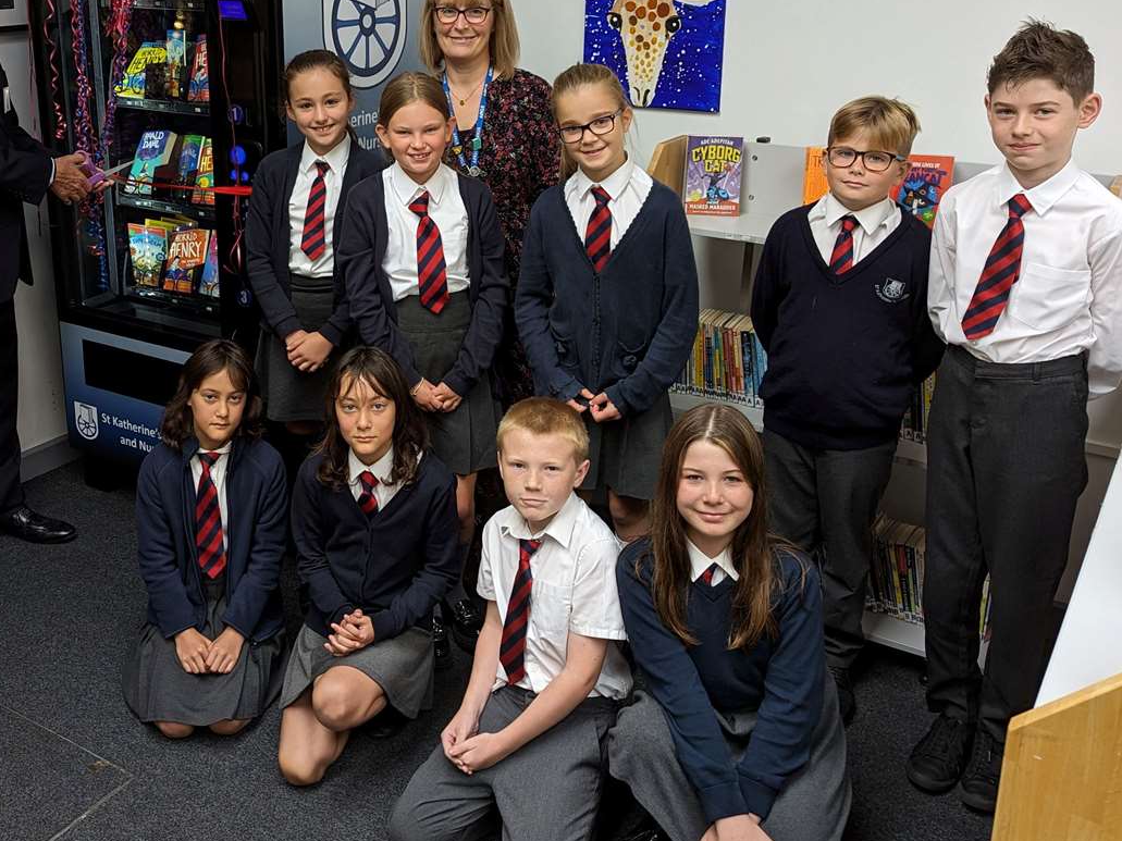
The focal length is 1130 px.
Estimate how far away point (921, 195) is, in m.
2.740
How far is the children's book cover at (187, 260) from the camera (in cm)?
353.9
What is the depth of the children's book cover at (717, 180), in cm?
307.6
